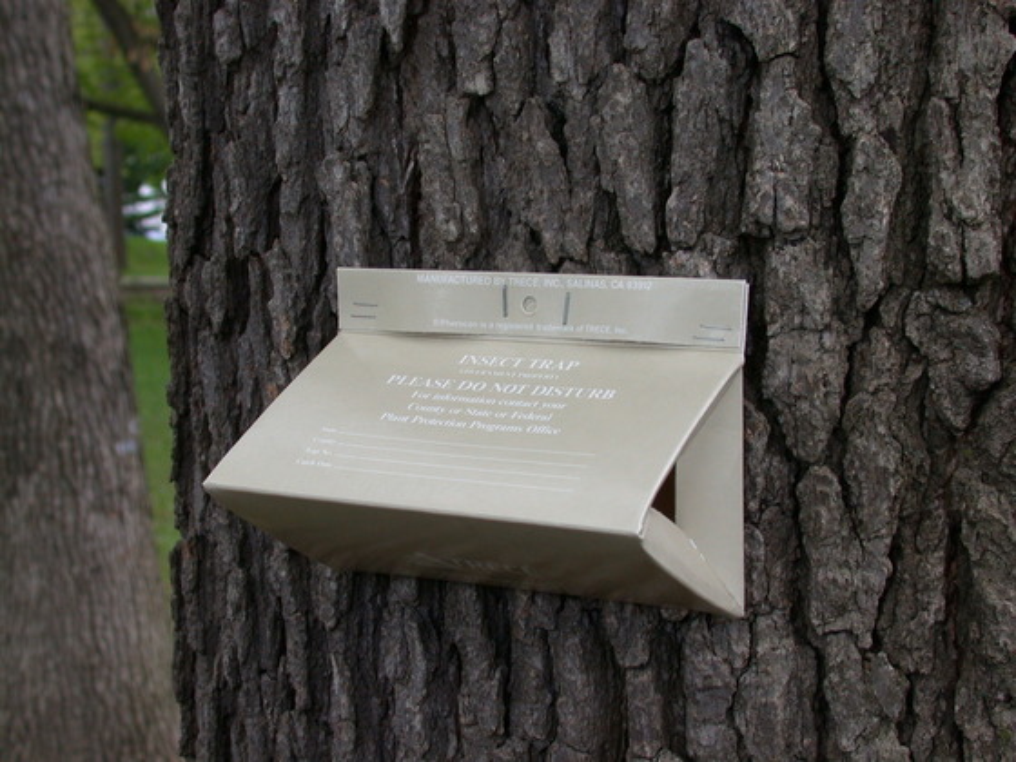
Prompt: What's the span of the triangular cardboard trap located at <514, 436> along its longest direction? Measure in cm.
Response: 20.5

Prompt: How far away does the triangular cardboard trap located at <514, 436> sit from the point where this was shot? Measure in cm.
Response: 74.2

